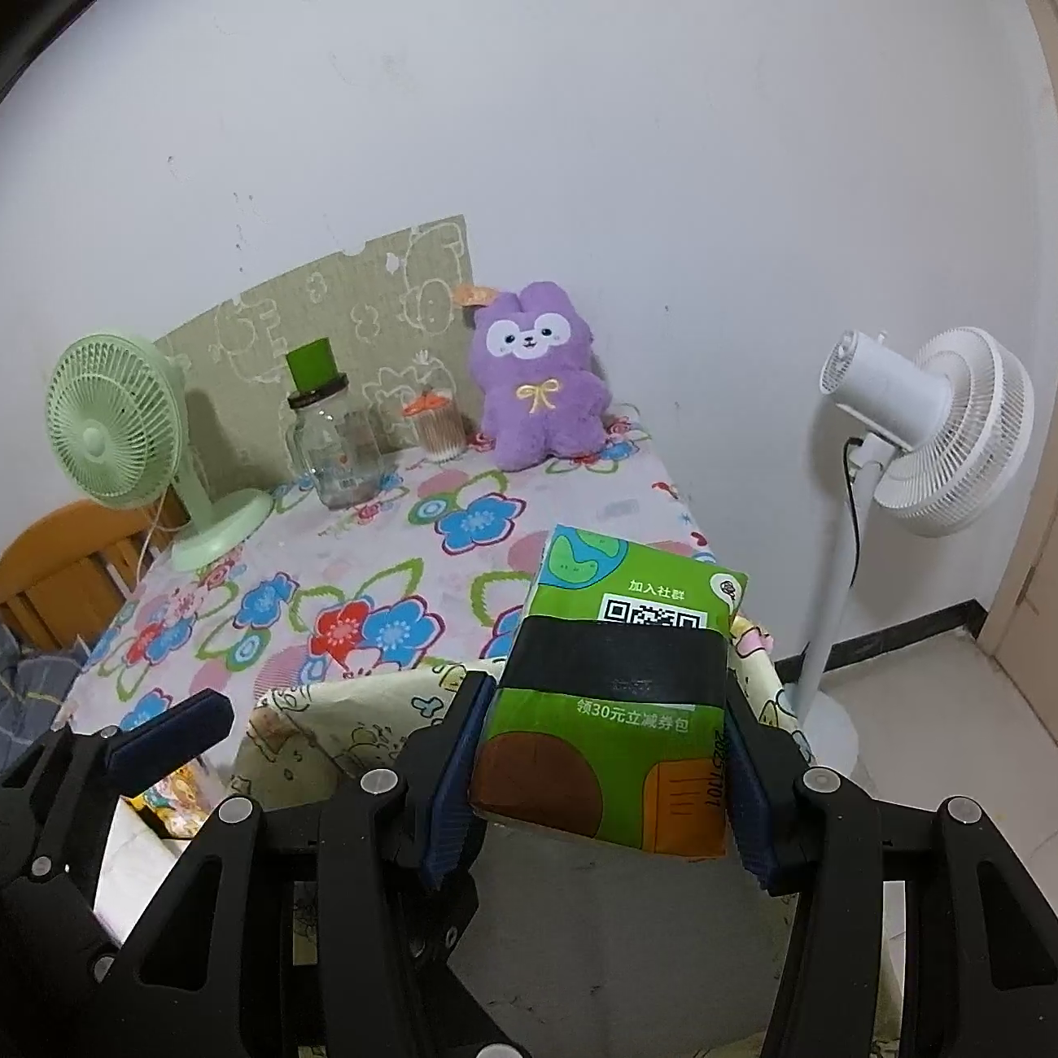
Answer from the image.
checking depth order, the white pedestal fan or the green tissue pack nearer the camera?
green tissue pack

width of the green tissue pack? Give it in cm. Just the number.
4.5

